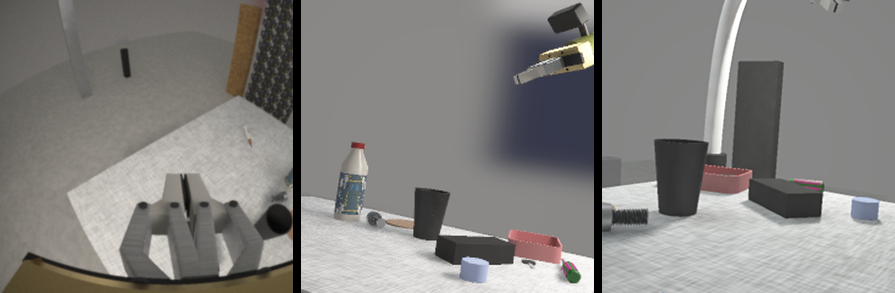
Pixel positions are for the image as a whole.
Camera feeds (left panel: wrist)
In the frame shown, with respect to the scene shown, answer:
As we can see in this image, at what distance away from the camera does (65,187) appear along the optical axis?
1286 mm

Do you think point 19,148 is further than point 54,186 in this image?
Yes

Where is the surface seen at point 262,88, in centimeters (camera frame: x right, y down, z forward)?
(109.6, -55.9, 134.4)

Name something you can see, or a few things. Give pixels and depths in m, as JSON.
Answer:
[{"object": "bolt", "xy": [280, 197], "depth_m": 0.368}, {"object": "cup", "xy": [275, 222], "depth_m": 0.309}, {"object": "marker", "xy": [247, 135], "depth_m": 0.547}]

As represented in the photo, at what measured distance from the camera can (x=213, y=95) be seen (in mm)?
2004

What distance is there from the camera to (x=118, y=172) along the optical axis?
0.511 m

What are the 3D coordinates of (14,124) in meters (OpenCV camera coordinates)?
(-1.919, -0.316, 2.018)

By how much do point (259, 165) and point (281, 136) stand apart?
215mm

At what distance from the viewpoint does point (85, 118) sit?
186.9cm

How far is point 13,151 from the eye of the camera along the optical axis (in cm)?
163.8

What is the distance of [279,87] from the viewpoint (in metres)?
1.178

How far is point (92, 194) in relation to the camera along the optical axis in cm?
46.7

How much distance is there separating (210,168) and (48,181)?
1.367 meters

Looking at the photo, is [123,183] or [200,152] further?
[200,152]

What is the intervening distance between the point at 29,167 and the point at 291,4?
269.4 centimetres

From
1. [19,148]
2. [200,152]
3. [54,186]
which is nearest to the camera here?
[200,152]

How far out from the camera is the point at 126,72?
2.389 m

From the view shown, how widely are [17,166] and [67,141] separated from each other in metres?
0.625
